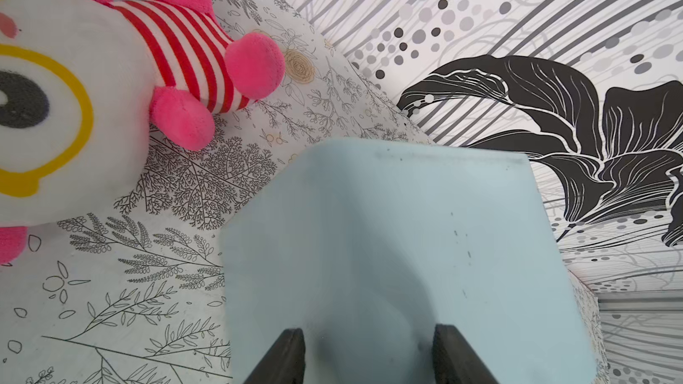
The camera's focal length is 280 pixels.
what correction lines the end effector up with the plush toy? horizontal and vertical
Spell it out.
left: thirteen centimetres; up: seven centimetres
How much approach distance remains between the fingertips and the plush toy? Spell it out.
eight centimetres
